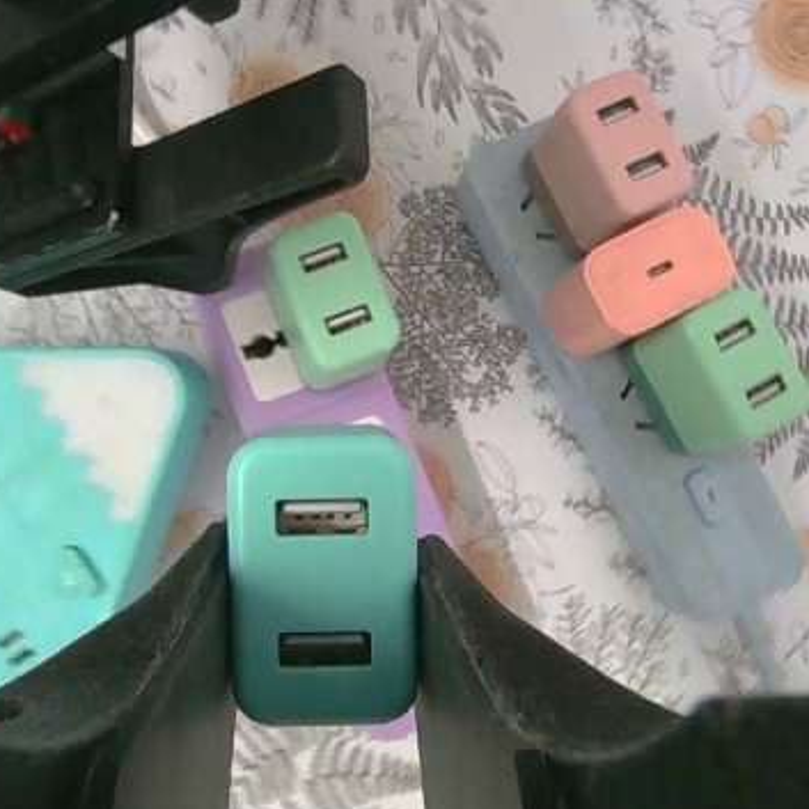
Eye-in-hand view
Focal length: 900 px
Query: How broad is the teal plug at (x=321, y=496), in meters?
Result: 0.025 meters
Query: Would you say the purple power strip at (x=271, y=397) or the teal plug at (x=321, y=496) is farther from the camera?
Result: The purple power strip
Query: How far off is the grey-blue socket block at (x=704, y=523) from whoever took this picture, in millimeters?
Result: 292 millimeters
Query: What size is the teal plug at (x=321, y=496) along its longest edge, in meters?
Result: 0.040 meters
